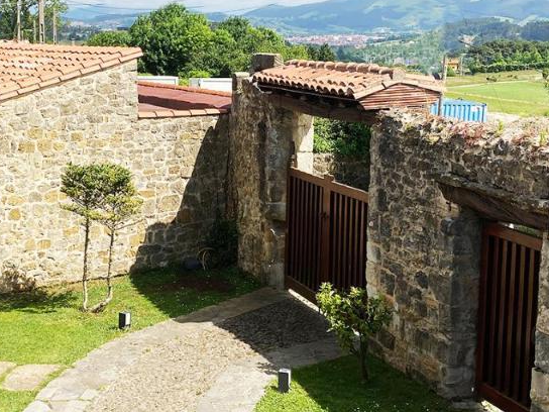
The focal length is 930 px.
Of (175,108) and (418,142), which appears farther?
(175,108)

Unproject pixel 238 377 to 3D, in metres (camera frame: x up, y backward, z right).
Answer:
(-2.00, -10.94, -0.43)

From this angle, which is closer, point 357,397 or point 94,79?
point 357,397

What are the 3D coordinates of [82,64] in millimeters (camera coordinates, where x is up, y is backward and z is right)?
(2247, -14455, -3039)

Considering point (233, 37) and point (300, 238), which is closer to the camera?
point (300, 238)

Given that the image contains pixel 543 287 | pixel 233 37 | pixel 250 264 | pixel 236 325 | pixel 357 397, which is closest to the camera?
pixel 543 287

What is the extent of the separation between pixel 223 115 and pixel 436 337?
6943 millimetres

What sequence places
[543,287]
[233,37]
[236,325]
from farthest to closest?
[233,37], [236,325], [543,287]

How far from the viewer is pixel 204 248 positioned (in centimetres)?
1604

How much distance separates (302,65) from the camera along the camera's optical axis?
1401 centimetres

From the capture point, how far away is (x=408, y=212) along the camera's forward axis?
10.7 metres

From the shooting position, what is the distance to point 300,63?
1423 cm

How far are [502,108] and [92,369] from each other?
32.6m

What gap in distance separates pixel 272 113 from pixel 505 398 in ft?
19.7

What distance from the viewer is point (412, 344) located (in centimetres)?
1077

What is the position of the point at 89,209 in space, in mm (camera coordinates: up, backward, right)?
(-53, -13611, -2749)

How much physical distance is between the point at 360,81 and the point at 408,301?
276 cm

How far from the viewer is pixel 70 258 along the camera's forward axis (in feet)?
48.0

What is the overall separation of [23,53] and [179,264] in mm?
4639

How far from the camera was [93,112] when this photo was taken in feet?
47.5

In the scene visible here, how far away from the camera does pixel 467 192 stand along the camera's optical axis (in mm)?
9639

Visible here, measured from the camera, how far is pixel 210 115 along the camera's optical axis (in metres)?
15.8

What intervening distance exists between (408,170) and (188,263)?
6.09 m
